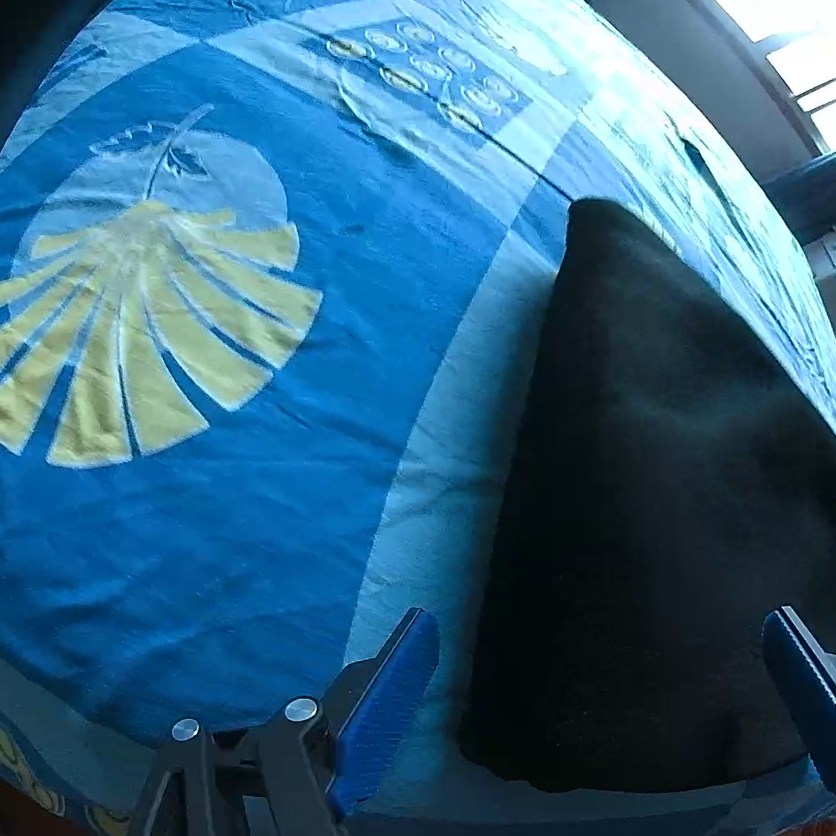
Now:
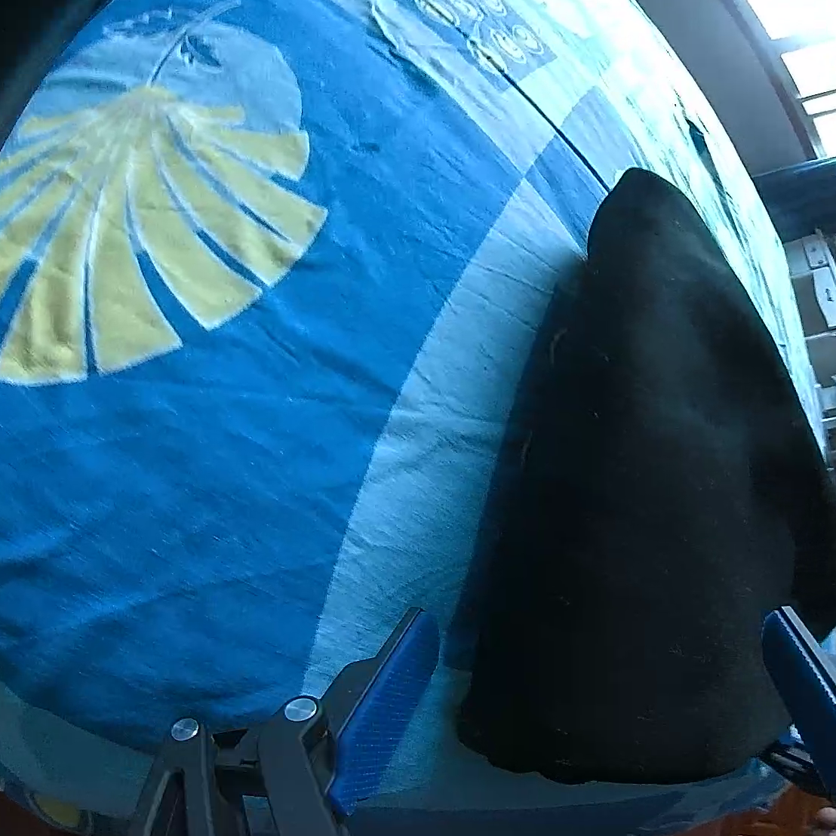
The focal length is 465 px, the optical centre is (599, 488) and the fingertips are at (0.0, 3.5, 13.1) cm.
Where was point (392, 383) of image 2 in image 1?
[398, 440]
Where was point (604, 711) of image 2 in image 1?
[610, 722]
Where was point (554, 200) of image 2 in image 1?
[542, 245]
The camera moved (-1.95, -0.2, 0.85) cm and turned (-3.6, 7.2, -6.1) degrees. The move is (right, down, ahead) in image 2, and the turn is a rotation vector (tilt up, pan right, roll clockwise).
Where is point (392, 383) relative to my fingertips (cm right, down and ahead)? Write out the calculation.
Same point in image 1: (398, 440)
Lens distortion: large, but it has little effect on this depth
With the camera's turn undone = (398, 440) rotated by (3.6, -7.2, 6.1) degrees = (330, 380)
Shift in x = 330 - 392 = -62 px
Pixels from centre = 330 - 599 = -269 px
Depth = (focal length · move right - pixels from centre · move ahead) / shift = (465 · (-1.95) - (-269) · 0.85) / (-62) = (-906.75 - (-228.65)) / (-62) = -678.1 / (-62) = 10.9 cm
Right of the camera ≈ -5.3 cm
Down from the camera ≈ -2.7 cm
From the fingertips = (right, down, depth) - fingertips = (-5.3, -2.7, 10.9) - (0.0, 3.5, 13.1) = (-5.3, -6.2, -2.2) cm
Would closing now pinch that exact spot? no
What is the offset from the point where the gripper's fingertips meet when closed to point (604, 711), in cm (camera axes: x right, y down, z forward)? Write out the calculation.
Same point in image 1: (610, 722)
Lens distortion: large, but it has little effect on this depth
With the camera's turn undone = (610, 722) rotated by (3.6, -7.2, 6.1) degrees = (529, 685)
Shift in x = 529 - 604 = -75 px
Pixels from centre = 529 - 599 = -70 px
Depth = (focal length · move right - pixels from centre · move ahead) / shift = (465 · (-1.95) - (-70) · 0.85) / (-75) = (-906.75 - (-59.5)) / (-75) = -847.25 / (-75) = 11.3 cm
Right of the camera ≈ 0.1 cm
Down from the camera ≈ 5.9 cm
From the fingertips = (right, down, depth) - fingertips = (0.1, 5.9, 11.3) - (0.0, 3.5, 13.1) = (0.1, 2.4, -1.8) cm
Would closing now pinch that exact spot? no
